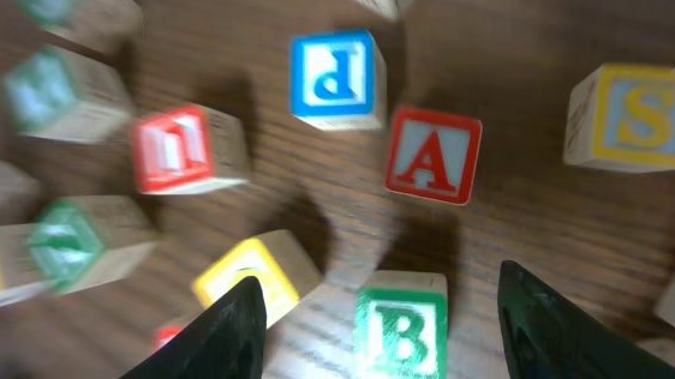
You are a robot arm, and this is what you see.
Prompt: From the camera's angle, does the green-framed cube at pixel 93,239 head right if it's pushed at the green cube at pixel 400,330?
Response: yes

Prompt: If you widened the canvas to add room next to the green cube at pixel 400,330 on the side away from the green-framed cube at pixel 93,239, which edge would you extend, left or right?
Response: right

